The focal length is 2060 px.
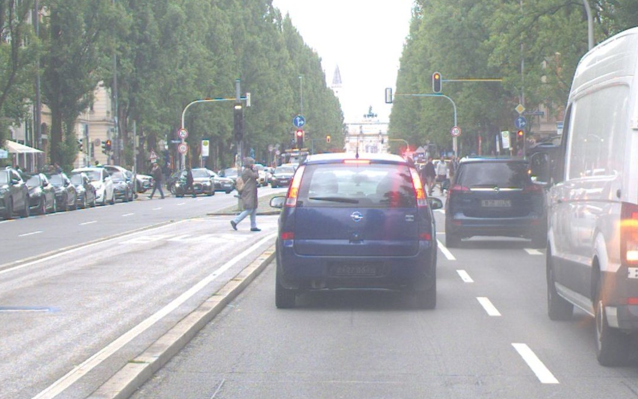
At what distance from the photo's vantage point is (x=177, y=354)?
15.4 m

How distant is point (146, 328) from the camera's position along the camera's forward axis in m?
17.6

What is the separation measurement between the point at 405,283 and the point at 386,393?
7.85m

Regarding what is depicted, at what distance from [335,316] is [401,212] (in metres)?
1.32

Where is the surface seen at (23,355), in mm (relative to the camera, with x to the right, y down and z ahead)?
(-2184, 1143, 15345)

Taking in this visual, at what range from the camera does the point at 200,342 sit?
54.7 ft

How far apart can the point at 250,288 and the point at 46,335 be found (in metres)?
6.38

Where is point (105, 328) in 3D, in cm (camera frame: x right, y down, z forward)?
(-181, 108, 1748)

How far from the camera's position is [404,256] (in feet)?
68.3

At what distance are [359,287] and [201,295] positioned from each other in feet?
5.43

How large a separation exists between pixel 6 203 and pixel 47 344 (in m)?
44.1

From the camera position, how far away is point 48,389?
42.5 feet

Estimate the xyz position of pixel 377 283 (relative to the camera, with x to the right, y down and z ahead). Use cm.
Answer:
(61, 86, 2124)

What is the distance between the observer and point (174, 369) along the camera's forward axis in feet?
48.4

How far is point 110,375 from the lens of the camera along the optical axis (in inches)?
546

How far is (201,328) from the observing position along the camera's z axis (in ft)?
57.9

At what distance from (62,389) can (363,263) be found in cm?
816

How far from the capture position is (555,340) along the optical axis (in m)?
17.7
